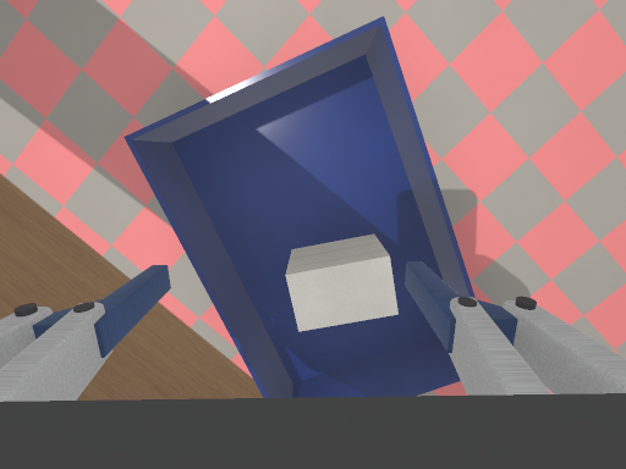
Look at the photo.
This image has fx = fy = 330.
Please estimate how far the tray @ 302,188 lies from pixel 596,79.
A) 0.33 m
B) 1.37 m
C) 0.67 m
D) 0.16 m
D
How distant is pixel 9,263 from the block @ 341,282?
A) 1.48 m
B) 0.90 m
A
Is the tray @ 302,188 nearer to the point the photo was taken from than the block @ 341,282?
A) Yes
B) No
B
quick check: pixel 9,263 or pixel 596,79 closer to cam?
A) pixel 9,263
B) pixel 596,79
B
